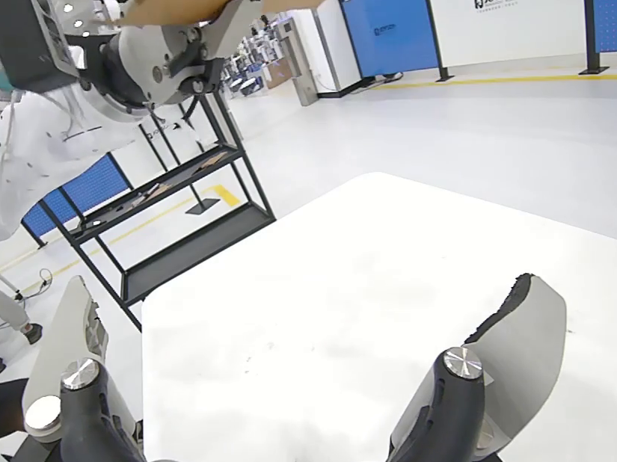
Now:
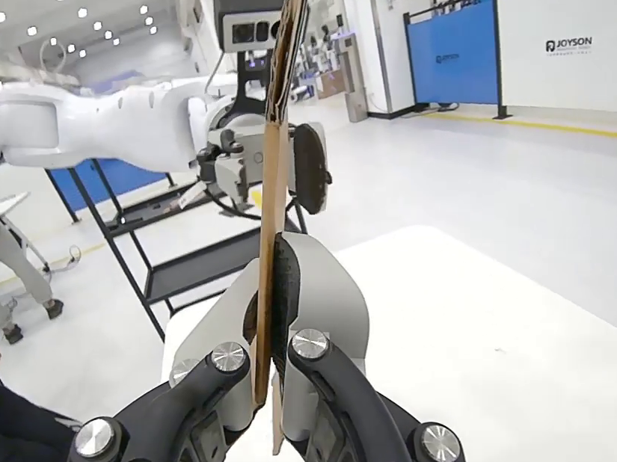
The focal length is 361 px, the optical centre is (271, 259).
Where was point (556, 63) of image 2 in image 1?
[486, 18]
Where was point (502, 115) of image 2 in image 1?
[444, 77]
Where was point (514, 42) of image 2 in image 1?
[447, 5]
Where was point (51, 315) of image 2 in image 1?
[32, 340]
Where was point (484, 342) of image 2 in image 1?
[430, 255]
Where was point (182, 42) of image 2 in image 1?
hidden
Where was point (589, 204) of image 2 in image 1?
[536, 145]
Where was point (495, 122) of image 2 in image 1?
[439, 85]
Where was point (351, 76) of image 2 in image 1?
[295, 61]
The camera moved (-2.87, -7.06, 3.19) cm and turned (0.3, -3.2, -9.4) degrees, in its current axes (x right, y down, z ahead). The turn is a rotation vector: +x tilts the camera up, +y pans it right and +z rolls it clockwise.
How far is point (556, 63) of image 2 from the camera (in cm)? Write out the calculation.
In image 1: (486, 18)
Lens distortion: too large to triangulate
Depth ≈ 249.3 cm
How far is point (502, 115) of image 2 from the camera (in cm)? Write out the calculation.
In image 1: (444, 77)
Lens distortion: too large to triangulate
Depth ≈ 314.6 cm
